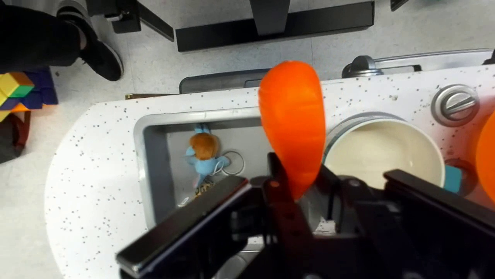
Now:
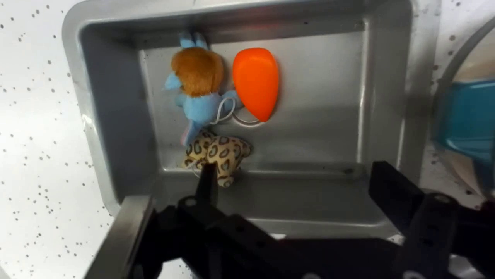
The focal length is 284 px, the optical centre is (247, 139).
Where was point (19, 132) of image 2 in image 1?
[97, 184]
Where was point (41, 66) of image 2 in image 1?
[118, 146]
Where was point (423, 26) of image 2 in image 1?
hidden
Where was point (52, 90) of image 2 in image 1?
[122, 159]
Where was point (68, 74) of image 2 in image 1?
[133, 150]
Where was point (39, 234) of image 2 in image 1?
[99, 251]
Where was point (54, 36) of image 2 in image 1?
[128, 131]
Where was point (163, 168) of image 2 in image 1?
[178, 205]
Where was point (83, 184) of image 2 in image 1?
[134, 215]
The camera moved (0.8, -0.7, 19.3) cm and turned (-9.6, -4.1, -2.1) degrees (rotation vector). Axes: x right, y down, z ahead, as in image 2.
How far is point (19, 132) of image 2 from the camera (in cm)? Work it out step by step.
Match in image 1: (97, 184)
Lens distortion: small
Without the rotation = (97, 184) rotated by (9.6, 4.1, 2.1) degrees = (123, 130)
Disparity in x = 123 − 19 = 104 px
Pixels from centre = 123 − 247 = -124 px
Depth = (focal length × move right − pixels from centre × move ahead) ÷ disparity = (284 × 0.8 − (-124) × 19.3) ÷ 104 = (227.2 − (-2393.2)) ÷ 104 = 2620.4 ÷ 104 = 25.2 cm
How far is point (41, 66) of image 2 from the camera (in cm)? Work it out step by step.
Match in image 1: (118, 146)
Lens distortion: small
Without the rotation = (118, 146) rotated by (9.6, 4.1, 2.1) degrees = (141, 94)
Disparity in x = 141 − 41 = 100 px
Pixels from centre = 141 − 247 = -106 px
Depth = (focal length × move right − pixels from centre × move ahead) ÷ disparity = (284 × 0.8 − (-106) × 19.3) ÷ 100 = (227.2 − (-2045.8)) ÷ 100 = 2273 ÷ 100 = 22.7 cm
